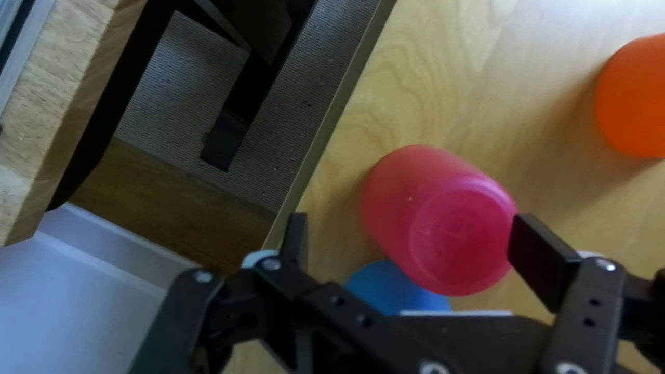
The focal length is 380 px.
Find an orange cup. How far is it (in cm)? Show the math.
Pixel: (636, 99)
Edge pixels: (627, 43), (627, 156)
Apparent size = 156 - 43 = 113 px
Real size ≈ 6.8 cm
Depth = focal length · real size / apparent size = 380 · 6.8 / 113 = 22.9 cm
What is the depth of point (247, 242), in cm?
105.0
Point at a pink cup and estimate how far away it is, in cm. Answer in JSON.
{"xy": [462, 234], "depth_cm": 16.2}
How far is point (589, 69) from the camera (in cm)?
23.5
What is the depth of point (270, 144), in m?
1.000
